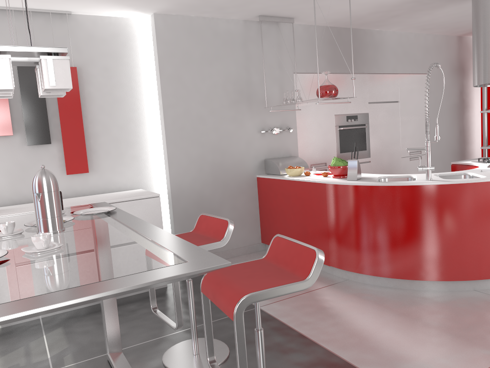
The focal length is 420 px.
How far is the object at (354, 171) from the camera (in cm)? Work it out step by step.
Edge pixels: (354, 159), (354, 180)
Actual size ≈ 18.4 cm
Apparent size = 180 − 159 = 21 px
Distance = focal length × actual size ÷ apparent size = 420 × 18.4 ÷ 21 = 368.0 cm
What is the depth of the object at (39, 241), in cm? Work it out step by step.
Edge pixels: (31, 237), (51, 237)
Actual size ≈ 6.9 cm
Apparent size = 51 − 31 = 20 px
Distance = focal length × actual size ÷ apparent size = 420 × 6.9 ÷ 20 = 144.9 cm
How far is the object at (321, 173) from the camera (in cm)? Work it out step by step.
Edge pixels: (313, 173), (331, 173)
Actual size ≈ 19.2 cm
Apparent size = 331 − 313 = 18 px
Distance = focal length × actual size ÷ apparent size = 420 × 19.2 ÷ 18 = 448.0 cm
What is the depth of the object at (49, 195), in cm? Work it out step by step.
Edge pixels: (42, 165), (51, 232)
Actual size ≈ 29.0 cm
Apparent size = √((51 − 42)² + (232 − 165)²) = 68 px
Distance = focal length × actual size ÷ apparent size = 420 × 29.0 ÷ 68 = 179.1 cm
